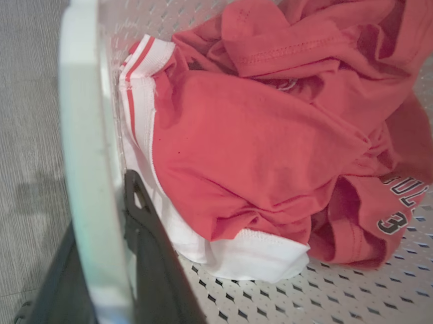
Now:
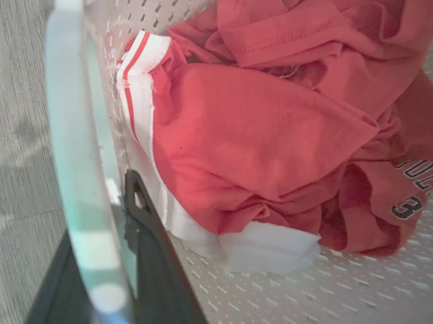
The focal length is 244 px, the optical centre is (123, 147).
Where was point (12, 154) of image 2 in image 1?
[13, 43]
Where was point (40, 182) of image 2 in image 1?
[28, 61]
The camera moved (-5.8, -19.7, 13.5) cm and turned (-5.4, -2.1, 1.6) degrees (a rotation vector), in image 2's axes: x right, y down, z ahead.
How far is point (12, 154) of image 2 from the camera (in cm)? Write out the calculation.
Match in image 1: (13, 43)
Lens distortion: small
With the camera's turn undone = (13, 43) rotated by (5.4, 2.1, -1.6) degrees = (16, 20)
Disparity in y = 20 - 154 = -134 px
Pixels from centre = 20 - 147 = -127 px
Depth = (focal length · move down - pixels from centre · move ahead) / disparity = (244 · (-19.7) - (-127) · 13.5) / (-134) = (-4806.8 - (-1714.5)) / (-134) = -3092.3 / (-134) = 23.1 cm
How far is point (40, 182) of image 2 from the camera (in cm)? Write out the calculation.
Match in image 1: (28, 61)
Lens distortion: small
With the camera's turn undone = (28, 61) rotated by (5.4, 2.1, -1.6) degrees = (32, 38)
Disparity in y = 38 - 182 = -144 px
Pixels from centre = 38 - 147 = -109 px
Depth = (focal length · move down - pixels from centre · move ahead) / disparity = (244 · (-19.7) - (-109) · 13.5) / (-144) = (-4806.8 - (-1471.5)) / (-144) = -3335.3 / (-144) = 23.2 cm
